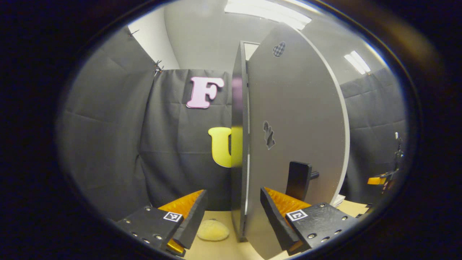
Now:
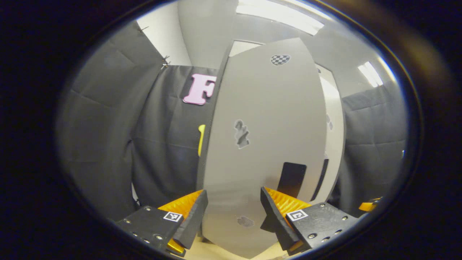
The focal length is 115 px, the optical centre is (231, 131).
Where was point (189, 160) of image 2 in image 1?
[205, 166]
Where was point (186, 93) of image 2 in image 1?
[188, 98]
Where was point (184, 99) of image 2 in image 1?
[188, 104]
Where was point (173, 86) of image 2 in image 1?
[172, 92]
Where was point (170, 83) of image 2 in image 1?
[169, 89]
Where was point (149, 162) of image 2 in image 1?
[163, 174]
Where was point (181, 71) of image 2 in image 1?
[178, 75]
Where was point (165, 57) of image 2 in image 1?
[157, 62]
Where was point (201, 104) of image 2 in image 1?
[205, 107]
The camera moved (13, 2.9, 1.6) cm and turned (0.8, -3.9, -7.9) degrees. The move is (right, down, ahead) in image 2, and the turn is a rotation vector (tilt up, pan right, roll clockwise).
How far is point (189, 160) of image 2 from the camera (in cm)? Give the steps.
Same point in image 1: (205, 166)
Lens distortion: too large to triangulate
Depth: about 77.7 cm
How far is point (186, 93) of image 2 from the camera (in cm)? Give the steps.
Same point in image 1: (188, 98)
Lens distortion: too large to triangulate
Depth: about 88.7 cm
